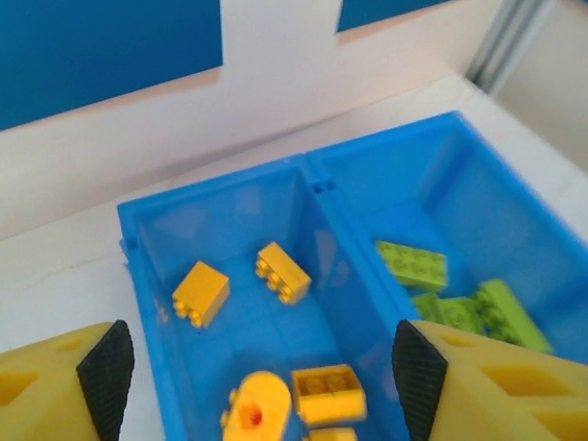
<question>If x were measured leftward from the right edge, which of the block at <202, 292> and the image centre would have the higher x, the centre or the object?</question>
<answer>The object.</answer>
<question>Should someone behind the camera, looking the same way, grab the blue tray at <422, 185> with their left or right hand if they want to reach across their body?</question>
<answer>Left.</answer>
